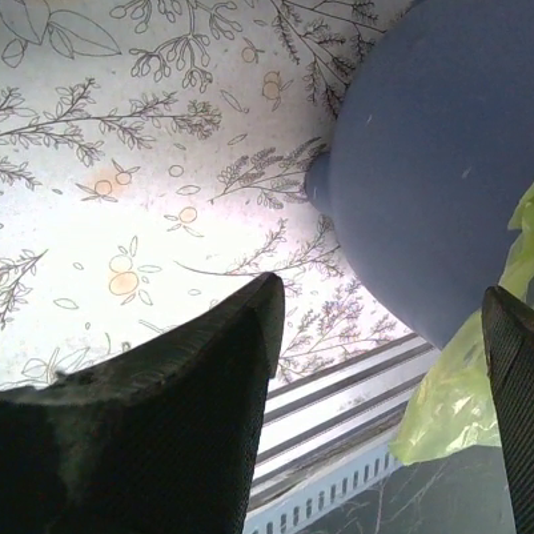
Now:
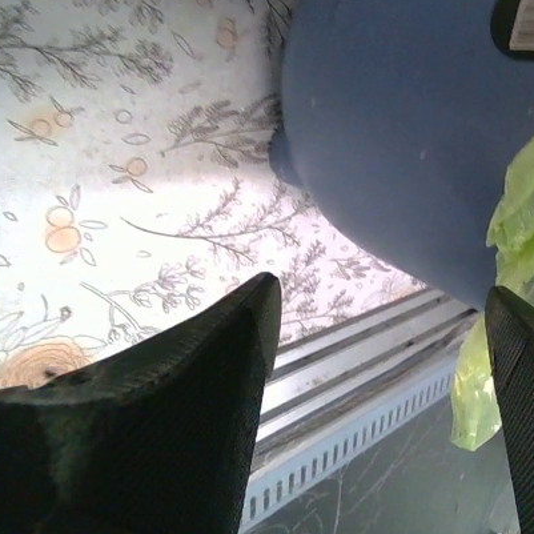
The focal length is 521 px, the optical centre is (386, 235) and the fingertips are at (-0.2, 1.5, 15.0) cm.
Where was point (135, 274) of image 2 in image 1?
[187, 311]
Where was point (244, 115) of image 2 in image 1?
[288, 159]
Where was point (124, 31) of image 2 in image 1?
[176, 94]
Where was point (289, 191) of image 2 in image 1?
[332, 225]
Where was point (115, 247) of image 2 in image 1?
[169, 287]
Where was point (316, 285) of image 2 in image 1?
[359, 312]
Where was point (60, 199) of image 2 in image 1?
[121, 248]
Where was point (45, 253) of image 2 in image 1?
[109, 296]
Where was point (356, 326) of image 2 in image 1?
[399, 348]
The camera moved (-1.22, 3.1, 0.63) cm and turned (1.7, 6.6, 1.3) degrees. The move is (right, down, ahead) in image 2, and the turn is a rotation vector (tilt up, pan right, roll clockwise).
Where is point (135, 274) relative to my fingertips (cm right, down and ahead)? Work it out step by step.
Same point in image 1: (187, 311)
Lens distortion: small
Corrected for the turn = (187, 311) rotated by (-1.7, -6.6, -1.3) degrees = (116, 337)
Parallax in y = 337 - 274 = 63 px
Pixels from centre = 337 - 235 = 102 px
Depth = (focal length × move down - pixels from centre × move ahead) / parallax = (521 × 3.1 - 102 × 0.63) / 63 = (1615.1 - 64.26) / 63 = 1550.84 / 63 = 24.6 cm
Right of the camera ≈ -12.0 cm
Down from the camera ≈ 1.9 cm
From the fingertips = (right, down, depth) - fingertips = (-12.0, 1.9, 24.6) - (-0.2, 1.5, 15.0) = (-11.8, 0.4, 9.6) cm
Between the fingers? no
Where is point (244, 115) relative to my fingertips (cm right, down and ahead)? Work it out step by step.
Same point in image 1: (288, 159)
Lens distortion: small
Corrected for the turn = (288, 159) rotated by (-1.7, -6.6, -1.3) degrees = (223, 176)
Parallax in y = 176 - 115 = 61 px
Pixels from centre = 176 - 235 = -59 px
Depth = (focal length × move down - pixels from centre × move ahead) / parallax = (521 × 3.1 - (-59) × 0.63) / 61 = (1615.1 - (-37.17)) / 61 = 1652.27 / 61 = 27.1 cm
Right of the camera = (x - centre x) × depth / focal length = (244 - 386) × 27.1 / 521 = -7.4 cm
Down from the camera = (y - centre y) × depth / focal length = (115 - 235) × 27.1 / 521 = -6.2 cm
From the fingertips = (right, down, depth) - fingertips = (-7.4, -6.2, 27.1) - (-0.2, 1.5, 15.0) = (-7.2, -7.7, 12.1) cm
Between the fingers? no
